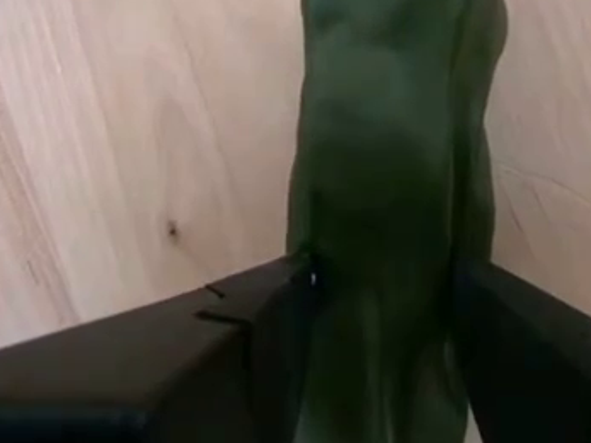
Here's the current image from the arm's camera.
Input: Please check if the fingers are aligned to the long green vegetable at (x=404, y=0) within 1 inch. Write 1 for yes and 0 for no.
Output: 0
